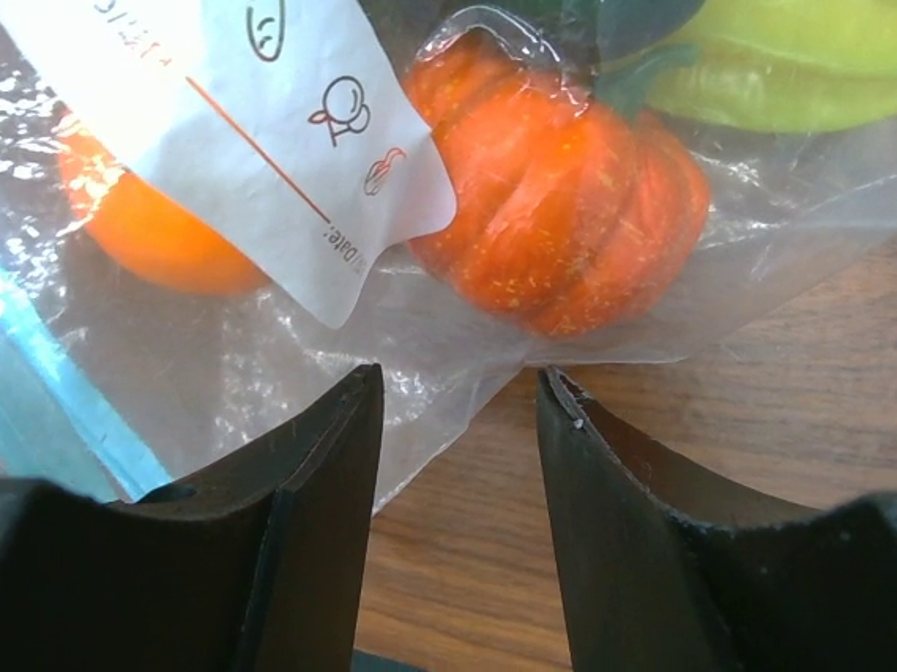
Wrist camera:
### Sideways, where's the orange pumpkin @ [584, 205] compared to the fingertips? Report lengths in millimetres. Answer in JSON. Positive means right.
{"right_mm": 25}

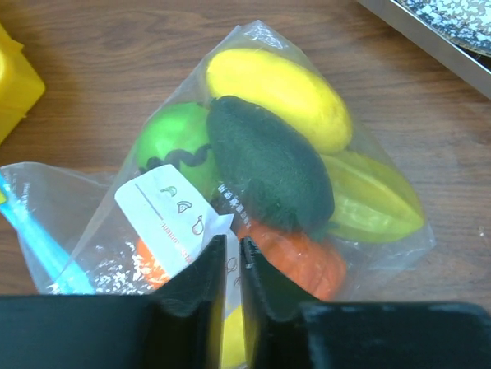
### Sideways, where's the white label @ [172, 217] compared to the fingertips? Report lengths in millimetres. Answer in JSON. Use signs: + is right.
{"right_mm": -32}

